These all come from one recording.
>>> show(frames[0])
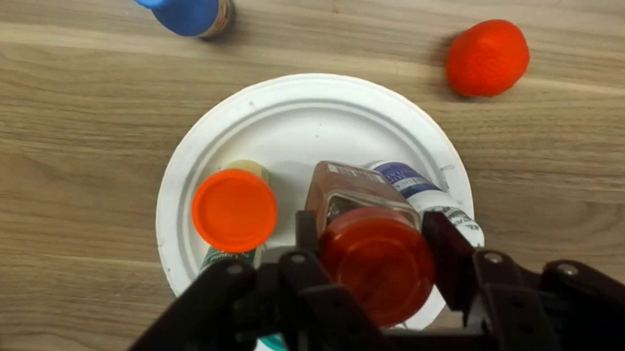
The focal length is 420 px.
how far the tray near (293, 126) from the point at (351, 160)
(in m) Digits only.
0.048
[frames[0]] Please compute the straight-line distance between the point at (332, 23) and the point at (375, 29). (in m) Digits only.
0.028
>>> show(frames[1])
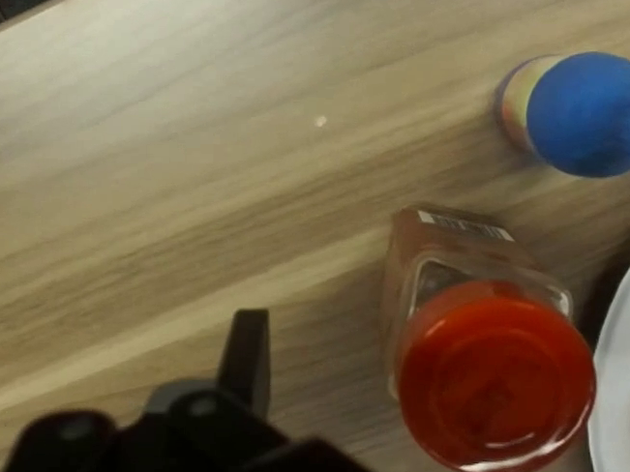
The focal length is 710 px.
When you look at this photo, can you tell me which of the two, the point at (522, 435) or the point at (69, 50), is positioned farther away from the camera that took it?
point at (69, 50)
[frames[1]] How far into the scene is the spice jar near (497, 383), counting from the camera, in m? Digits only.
0.156
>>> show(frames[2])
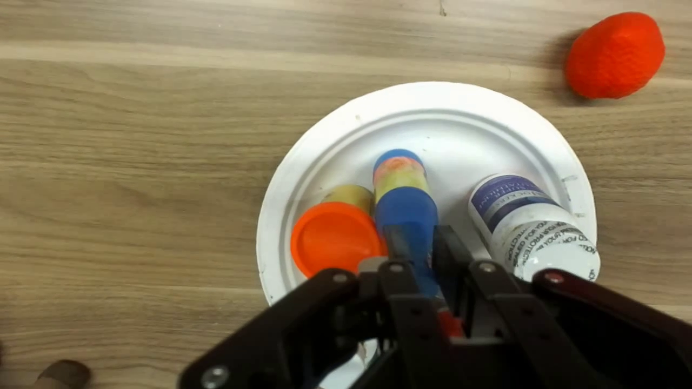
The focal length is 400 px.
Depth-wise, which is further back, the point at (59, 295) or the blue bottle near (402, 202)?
point at (59, 295)
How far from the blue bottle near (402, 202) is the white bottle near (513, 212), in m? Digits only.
0.060
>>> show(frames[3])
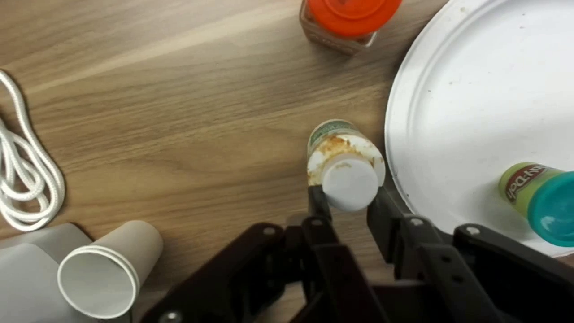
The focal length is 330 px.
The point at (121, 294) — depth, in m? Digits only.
0.265
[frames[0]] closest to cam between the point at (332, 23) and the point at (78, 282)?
point at (332, 23)
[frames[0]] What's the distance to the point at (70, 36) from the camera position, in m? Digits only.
0.265
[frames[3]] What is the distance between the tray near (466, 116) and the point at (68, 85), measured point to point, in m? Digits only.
0.322
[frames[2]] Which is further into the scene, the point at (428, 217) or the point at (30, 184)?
point at (30, 184)
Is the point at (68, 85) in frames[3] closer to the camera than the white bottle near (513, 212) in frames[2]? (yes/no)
No
